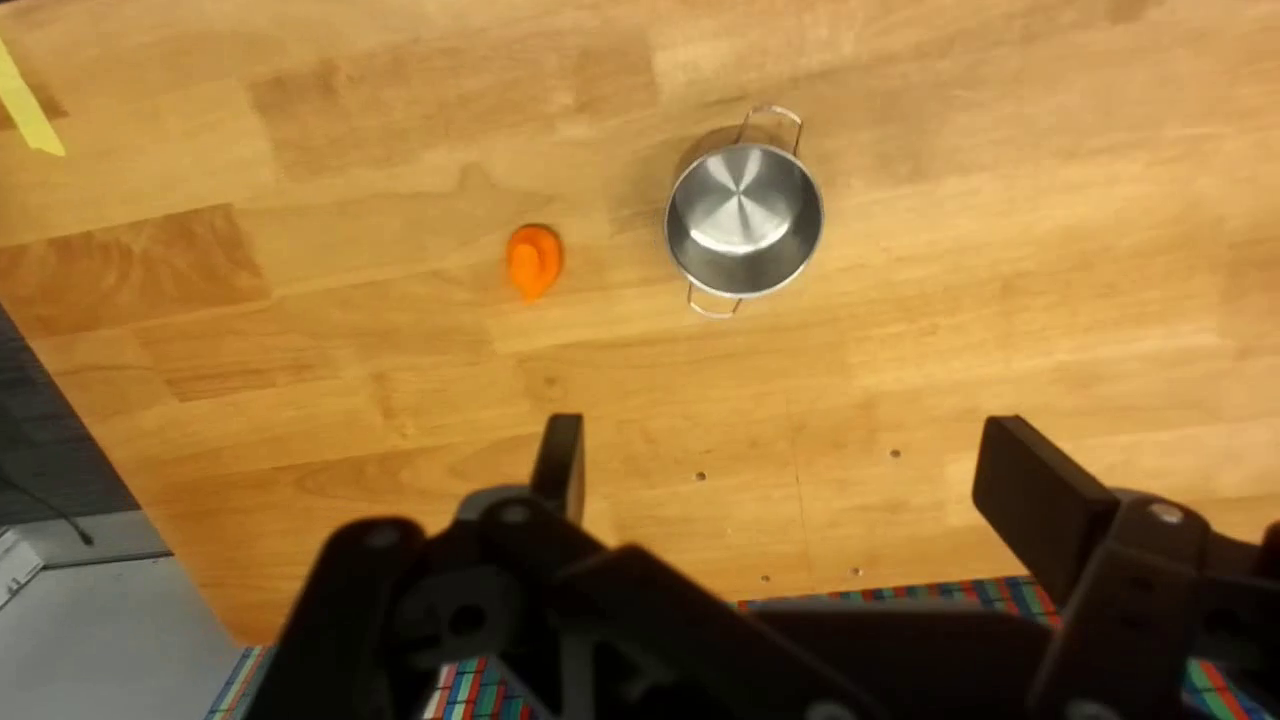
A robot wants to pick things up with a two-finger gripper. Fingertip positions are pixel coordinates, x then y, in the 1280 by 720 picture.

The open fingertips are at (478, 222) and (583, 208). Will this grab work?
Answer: No

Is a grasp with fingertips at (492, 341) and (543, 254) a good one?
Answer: No

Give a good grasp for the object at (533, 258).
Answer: [[487, 262], [590, 255]]

